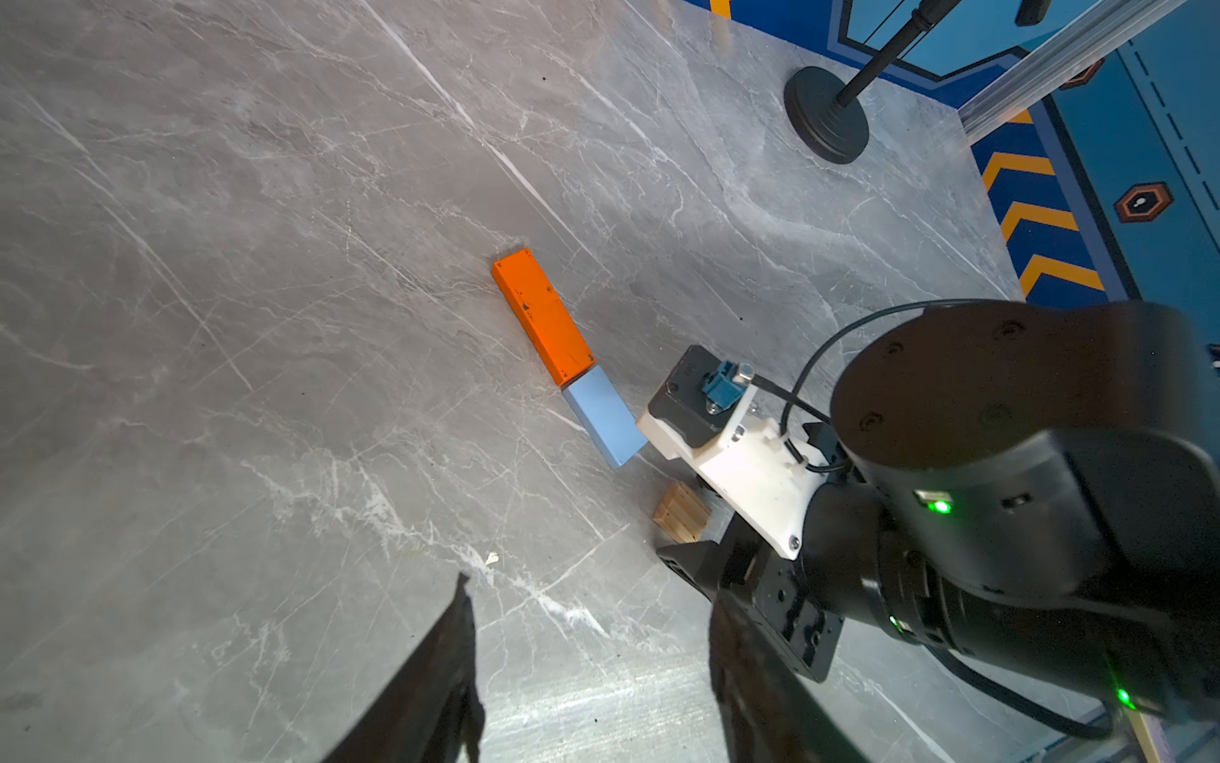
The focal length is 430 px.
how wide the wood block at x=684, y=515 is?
Maybe 0.035 meters.
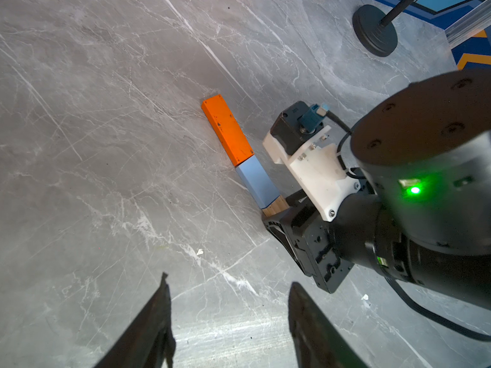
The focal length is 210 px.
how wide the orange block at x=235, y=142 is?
Maybe 0.031 meters.
